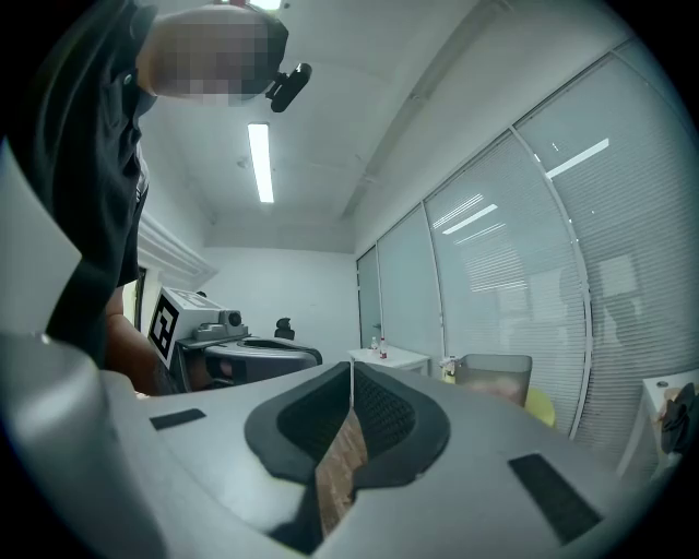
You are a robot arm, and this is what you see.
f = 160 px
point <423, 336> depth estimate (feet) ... 5.2
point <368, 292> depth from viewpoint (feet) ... 9.5
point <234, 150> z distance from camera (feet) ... 5.5
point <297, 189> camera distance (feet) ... 9.0
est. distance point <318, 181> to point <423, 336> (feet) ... 9.5
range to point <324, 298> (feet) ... 10.2
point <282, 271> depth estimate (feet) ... 9.7
